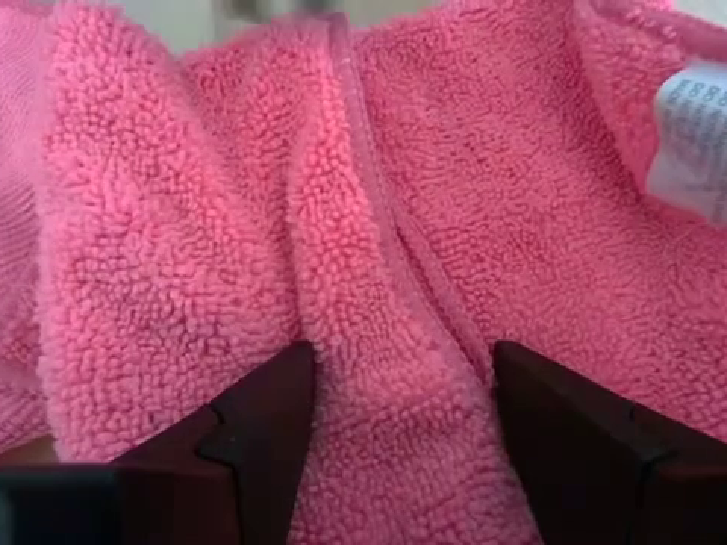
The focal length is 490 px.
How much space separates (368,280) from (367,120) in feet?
0.161

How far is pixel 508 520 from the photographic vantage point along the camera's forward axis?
0.296 ft

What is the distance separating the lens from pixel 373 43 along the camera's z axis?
13.9 centimetres

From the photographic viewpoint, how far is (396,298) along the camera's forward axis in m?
0.101

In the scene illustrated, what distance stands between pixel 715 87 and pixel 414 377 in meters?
0.083

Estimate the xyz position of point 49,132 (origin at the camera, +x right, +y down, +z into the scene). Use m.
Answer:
(-0.065, -0.029, 0.102)

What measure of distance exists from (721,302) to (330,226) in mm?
87

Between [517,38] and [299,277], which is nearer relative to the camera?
[299,277]

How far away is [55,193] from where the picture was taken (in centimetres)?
9.9

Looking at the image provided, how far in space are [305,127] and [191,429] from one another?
7.4cm

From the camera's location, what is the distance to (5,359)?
0.354 feet

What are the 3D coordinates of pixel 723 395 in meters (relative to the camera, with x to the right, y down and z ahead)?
(0.075, 0.026, 0.102)

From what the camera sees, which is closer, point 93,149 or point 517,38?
point 93,149

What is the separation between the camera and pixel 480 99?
133 mm

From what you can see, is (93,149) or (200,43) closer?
(93,149)

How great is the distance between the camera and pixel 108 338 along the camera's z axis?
0.094m

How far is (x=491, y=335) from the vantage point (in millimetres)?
109
